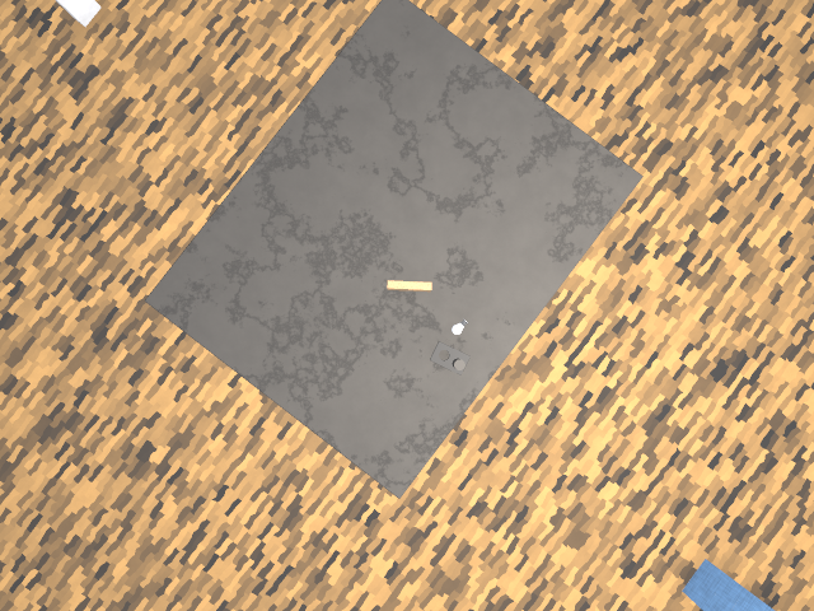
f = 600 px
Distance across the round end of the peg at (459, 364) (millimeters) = 21
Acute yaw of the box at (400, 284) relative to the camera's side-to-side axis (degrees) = 3
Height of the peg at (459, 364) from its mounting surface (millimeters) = 44
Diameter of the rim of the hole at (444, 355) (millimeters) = 21
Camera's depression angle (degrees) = 87
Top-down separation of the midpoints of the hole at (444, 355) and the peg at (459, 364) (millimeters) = 32
